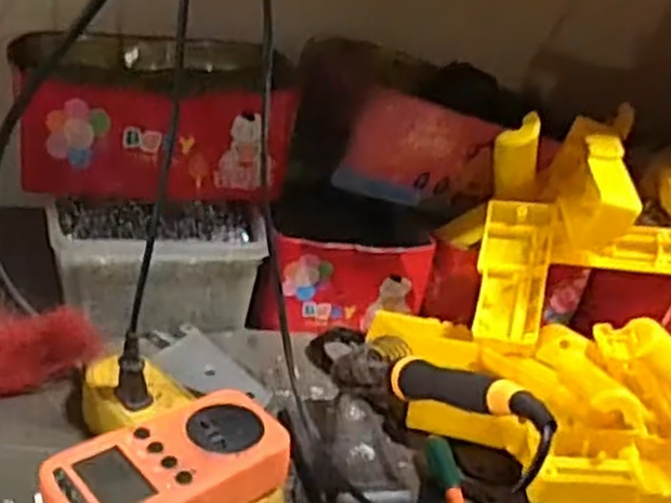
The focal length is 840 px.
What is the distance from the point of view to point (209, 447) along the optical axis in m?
0.424

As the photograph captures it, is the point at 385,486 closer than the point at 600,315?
Yes

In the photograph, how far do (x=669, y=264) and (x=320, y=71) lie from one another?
31.1 cm

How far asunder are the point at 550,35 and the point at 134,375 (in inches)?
20.99

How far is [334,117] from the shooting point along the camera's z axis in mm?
729

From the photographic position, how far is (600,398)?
1.707 ft

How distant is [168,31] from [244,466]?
44.3cm

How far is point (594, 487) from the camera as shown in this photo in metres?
0.502

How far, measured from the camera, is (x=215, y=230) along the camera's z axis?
66.9cm

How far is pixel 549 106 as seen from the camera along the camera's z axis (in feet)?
2.822

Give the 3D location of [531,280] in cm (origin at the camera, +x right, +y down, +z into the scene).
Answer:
(14.0, 2.4, 64.4)

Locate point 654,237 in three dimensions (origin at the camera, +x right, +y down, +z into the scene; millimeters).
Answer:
(219, -6, 639)

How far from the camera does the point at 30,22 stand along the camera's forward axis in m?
0.707

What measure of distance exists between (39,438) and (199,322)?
0.168 m

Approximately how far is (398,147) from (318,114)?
8.3cm

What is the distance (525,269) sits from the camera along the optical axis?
650 millimetres

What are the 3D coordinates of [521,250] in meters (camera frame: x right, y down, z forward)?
(0.135, 0.002, 0.660)

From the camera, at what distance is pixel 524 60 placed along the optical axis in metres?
0.851

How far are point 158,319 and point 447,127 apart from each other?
0.270 meters
